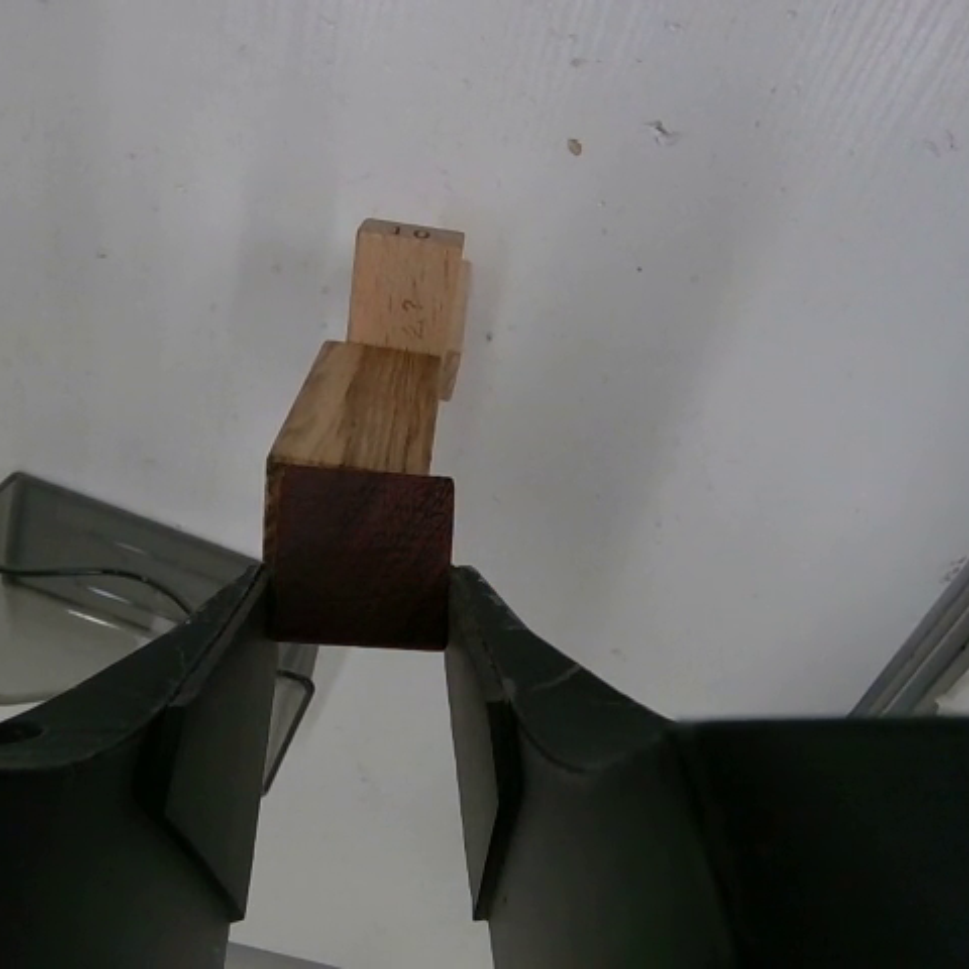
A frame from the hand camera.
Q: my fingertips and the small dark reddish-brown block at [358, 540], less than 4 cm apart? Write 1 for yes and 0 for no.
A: 1
